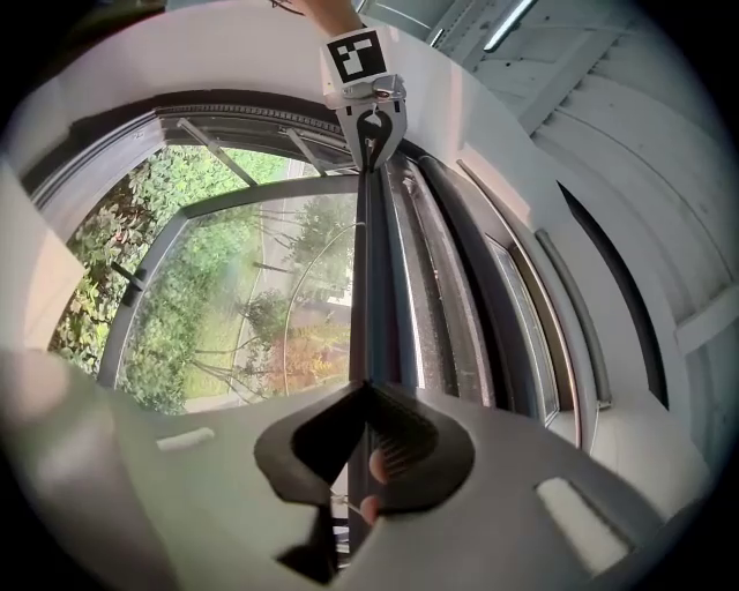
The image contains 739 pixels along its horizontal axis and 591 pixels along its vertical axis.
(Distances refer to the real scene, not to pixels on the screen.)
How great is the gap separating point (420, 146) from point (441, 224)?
0.308m

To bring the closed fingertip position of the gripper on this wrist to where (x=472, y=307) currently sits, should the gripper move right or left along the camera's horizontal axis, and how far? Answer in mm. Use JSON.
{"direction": "right", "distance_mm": 133}

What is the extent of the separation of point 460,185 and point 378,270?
1.773ft

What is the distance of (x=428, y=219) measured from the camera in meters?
0.265

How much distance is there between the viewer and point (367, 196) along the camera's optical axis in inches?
7.44

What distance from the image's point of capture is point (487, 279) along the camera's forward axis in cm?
19.7

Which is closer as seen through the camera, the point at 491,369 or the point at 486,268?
the point at 491,369

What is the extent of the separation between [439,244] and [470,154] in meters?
0.399

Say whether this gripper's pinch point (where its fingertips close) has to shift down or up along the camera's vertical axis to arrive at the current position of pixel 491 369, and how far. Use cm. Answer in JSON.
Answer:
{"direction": "down", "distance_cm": 2.5}

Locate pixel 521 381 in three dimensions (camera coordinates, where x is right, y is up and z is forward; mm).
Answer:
(161, -89, 136)

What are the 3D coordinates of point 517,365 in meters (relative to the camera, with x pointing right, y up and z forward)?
(0.161, -0.074, 0.145)

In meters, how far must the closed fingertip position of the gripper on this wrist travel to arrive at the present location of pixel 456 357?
0.124

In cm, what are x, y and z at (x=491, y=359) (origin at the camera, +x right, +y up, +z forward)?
(13.4, -6.9, 15.9)

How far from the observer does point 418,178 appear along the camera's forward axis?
1.106 feet

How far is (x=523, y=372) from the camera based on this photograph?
0.139 m

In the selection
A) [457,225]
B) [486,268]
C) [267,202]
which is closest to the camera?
[486,268]

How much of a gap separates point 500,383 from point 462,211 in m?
0.262

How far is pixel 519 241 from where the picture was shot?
23.7cm

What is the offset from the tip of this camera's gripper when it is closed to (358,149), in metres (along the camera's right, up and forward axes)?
(-0.004, 0.263, 0.103)

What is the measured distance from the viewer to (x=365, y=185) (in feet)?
0.672

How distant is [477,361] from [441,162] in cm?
52.1

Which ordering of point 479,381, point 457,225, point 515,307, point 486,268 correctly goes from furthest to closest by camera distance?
point 457,225 → point 486,268 → point 515,307 → point 479,381

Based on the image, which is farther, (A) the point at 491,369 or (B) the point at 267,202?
(B) the point at 267,202

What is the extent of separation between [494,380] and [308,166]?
591 mm

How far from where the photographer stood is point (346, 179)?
425 millimetres

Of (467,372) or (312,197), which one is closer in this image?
(467,372)

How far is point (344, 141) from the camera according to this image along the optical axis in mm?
339
